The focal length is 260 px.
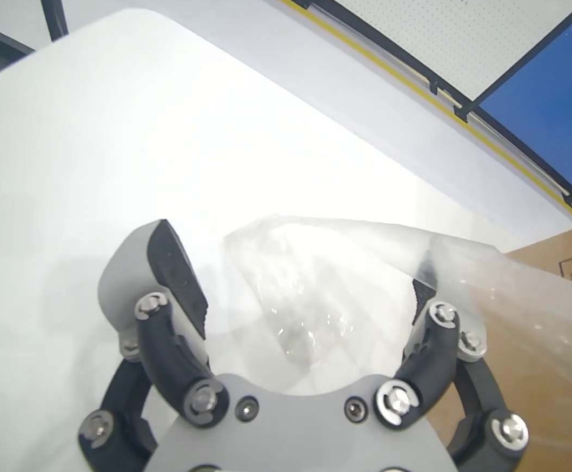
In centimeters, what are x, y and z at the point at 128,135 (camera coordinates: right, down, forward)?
(-11.5, -7.3, 19.0)

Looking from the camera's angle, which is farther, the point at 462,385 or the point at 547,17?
the point at 547,17

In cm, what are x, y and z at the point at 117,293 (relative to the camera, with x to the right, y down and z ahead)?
(-5.3, 1.8, 8.3)

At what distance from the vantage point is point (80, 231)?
6.17 inches

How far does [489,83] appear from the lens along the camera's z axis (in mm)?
1655

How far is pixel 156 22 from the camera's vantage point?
24.2cm

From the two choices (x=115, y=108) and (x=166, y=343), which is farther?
(x=115, y=108)

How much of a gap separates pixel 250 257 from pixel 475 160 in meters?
2.105

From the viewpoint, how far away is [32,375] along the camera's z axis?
0.126m

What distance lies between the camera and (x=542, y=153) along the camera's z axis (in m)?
1.873

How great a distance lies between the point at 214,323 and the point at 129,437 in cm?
9.4

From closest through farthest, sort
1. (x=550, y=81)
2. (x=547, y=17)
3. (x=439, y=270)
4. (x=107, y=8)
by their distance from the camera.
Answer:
(x=439, y=270)
(x=107, y=8)
(x=547, y=17)
(x=550, y=81)

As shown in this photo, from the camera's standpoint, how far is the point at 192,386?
6.8cm

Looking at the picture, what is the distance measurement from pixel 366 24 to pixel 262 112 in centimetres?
202.1

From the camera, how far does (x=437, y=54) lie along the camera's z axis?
164.4cm

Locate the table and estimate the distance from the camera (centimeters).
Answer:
(86, 130), 18.0 centimeters

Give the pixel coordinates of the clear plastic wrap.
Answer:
(329, 287)

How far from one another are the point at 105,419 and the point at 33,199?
150 mm

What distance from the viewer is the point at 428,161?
57.92 inches
